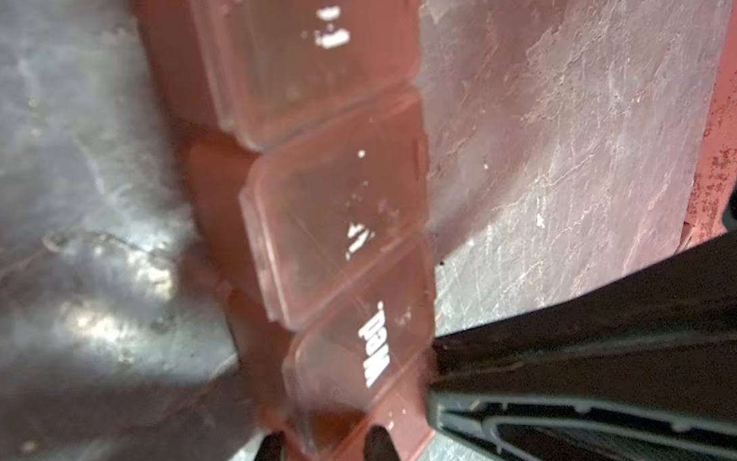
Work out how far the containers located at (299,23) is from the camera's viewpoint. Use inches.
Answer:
approx. 2.3 in
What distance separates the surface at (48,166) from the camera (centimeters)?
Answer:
approx. 5.9 cm
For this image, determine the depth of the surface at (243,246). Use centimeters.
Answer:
approx. 6.7 cm
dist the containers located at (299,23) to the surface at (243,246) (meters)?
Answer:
approx. 0.031 m
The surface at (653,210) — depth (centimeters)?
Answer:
approx. 38.8 cm
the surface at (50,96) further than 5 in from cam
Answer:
no
